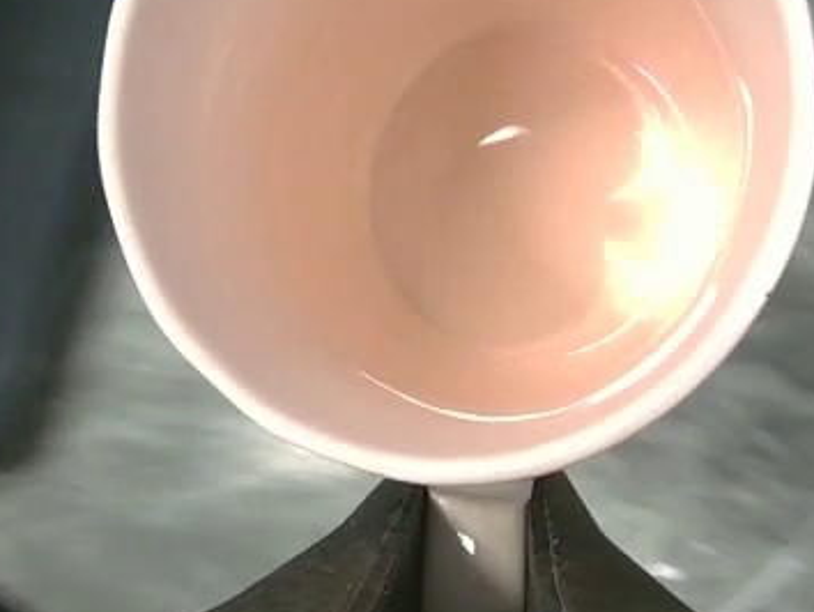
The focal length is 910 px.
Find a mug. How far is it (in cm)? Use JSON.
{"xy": [461, 88], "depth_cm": 16.9}
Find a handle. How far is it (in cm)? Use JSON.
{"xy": [477, 537], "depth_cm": 12.6}
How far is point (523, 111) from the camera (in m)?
0.166
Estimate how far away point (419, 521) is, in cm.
12.1
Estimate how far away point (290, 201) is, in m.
0.151
